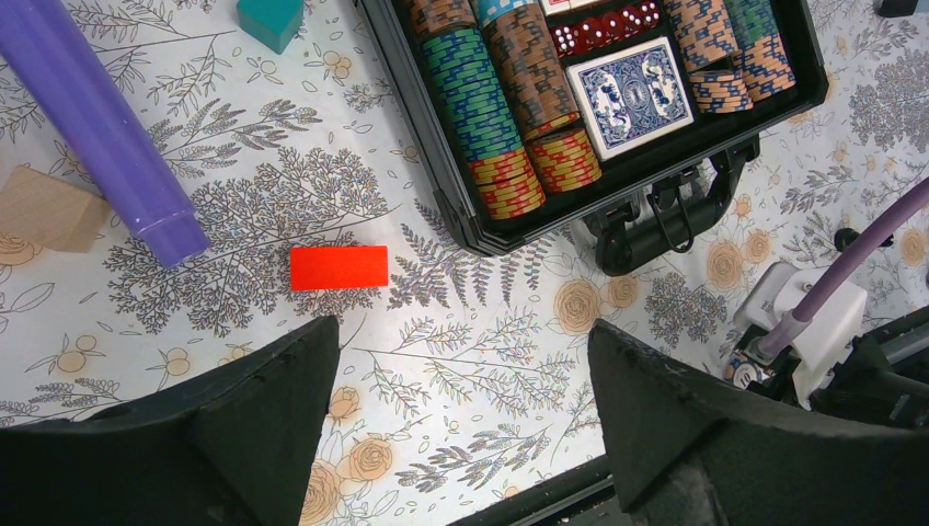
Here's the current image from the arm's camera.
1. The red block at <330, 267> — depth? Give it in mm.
Approx. 265 mm
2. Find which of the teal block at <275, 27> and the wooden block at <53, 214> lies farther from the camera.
The teal block
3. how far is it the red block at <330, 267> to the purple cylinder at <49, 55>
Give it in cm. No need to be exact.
Approx. 16 cm
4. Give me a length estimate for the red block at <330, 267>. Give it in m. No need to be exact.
Approx. 0.05 m
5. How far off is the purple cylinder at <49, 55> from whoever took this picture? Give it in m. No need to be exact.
Approx. 0.21 m
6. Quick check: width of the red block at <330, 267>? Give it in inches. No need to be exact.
Approx. 1 in
